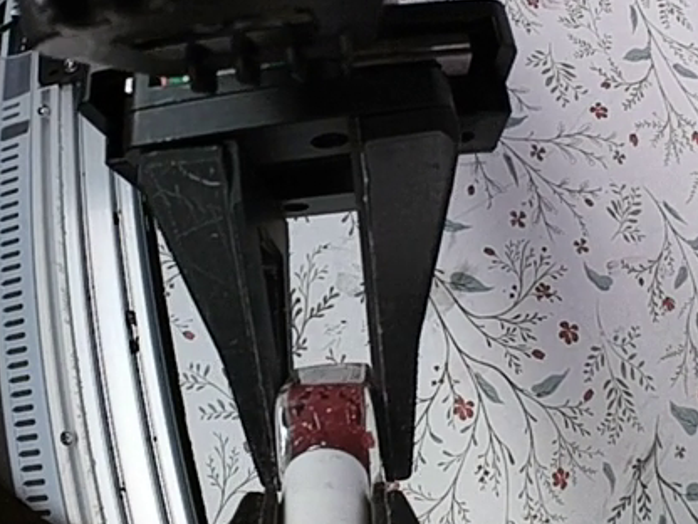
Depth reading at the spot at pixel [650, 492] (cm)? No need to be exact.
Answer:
about 36 cm
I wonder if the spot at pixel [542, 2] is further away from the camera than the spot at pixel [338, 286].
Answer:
yes
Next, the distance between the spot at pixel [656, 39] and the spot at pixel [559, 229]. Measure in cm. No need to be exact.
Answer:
about 25 cm
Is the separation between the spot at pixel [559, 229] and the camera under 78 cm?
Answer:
yes
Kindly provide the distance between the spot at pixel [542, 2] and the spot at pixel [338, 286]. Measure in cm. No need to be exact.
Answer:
about 34 cm
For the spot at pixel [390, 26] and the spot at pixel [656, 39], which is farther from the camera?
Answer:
the spot at pixel [656, 39]
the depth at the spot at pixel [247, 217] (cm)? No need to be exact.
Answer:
about 11 cm
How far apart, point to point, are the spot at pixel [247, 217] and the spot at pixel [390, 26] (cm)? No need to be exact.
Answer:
about 5 cm
